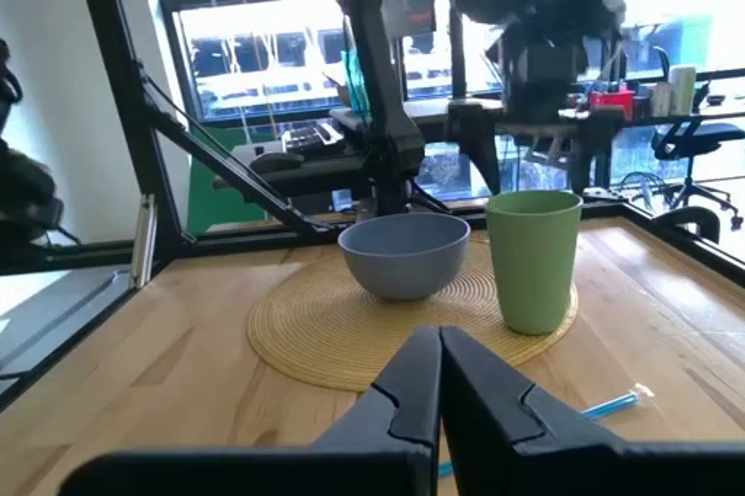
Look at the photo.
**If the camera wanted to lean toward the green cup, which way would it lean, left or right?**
right

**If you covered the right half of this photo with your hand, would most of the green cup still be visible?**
no

